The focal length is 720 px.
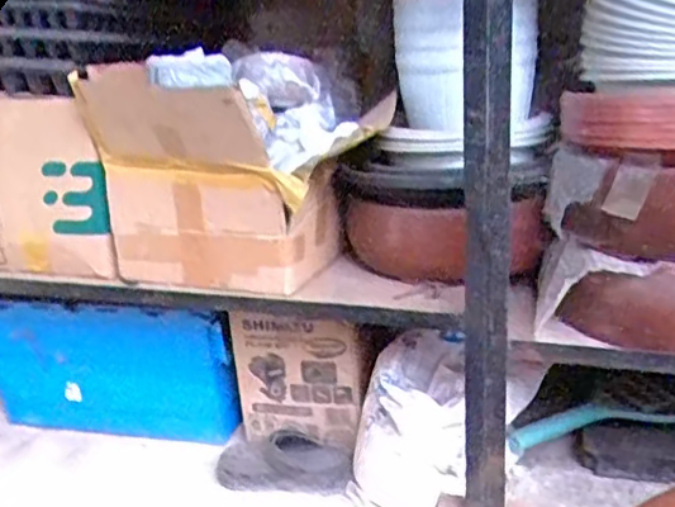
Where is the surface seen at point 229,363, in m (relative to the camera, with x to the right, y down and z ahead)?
(-0.198, 0.202, 1.327)

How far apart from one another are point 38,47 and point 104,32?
0.125 meters

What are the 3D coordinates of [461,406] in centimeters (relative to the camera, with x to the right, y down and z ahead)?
(18.0, 22.2, 104.5)

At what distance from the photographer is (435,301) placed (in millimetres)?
1072

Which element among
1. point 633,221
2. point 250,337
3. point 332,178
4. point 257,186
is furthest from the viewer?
point 250,337

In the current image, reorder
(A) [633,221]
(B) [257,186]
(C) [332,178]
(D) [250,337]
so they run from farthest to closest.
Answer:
(D) [250,337]
(C) [332,178]
(B) [257,186]
(A) [633,221]

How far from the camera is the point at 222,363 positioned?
1.324 m

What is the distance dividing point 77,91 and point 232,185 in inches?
10.89

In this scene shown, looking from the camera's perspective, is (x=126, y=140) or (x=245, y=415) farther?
(x=245, y=415)

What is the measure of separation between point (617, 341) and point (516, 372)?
192mm

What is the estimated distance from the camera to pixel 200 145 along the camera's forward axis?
1025 millimetres

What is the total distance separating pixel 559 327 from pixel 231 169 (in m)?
0.501

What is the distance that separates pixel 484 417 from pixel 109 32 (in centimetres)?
79.1

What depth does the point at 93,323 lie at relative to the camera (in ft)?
4.324

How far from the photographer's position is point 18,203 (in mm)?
1193

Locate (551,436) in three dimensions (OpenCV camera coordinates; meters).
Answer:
(0.358, 0.306, 1.204)

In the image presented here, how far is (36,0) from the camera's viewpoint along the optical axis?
3.604 feet

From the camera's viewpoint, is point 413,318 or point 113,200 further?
point 113,200

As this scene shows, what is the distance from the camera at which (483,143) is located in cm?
91.5

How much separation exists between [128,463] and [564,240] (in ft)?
2.915

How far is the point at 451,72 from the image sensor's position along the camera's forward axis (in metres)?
0.980

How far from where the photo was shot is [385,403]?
3.668ft
